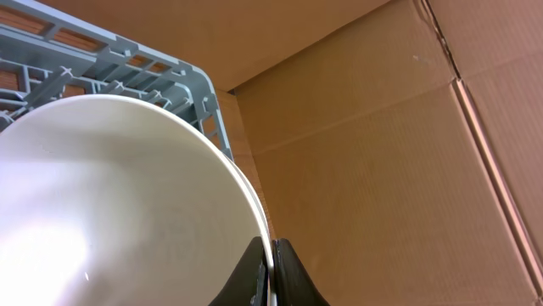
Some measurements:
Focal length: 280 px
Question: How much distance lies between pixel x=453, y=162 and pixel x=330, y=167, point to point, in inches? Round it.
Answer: 9 inches

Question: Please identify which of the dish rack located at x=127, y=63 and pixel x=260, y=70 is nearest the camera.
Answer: the dish rack located at x=127, y=63

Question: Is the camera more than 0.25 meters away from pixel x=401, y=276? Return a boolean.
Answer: true

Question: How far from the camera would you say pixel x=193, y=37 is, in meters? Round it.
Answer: 0.47 meters

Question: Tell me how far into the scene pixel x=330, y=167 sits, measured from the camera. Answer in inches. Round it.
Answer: 24 inches

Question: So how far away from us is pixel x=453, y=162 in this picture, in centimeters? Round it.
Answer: 51 centimeters

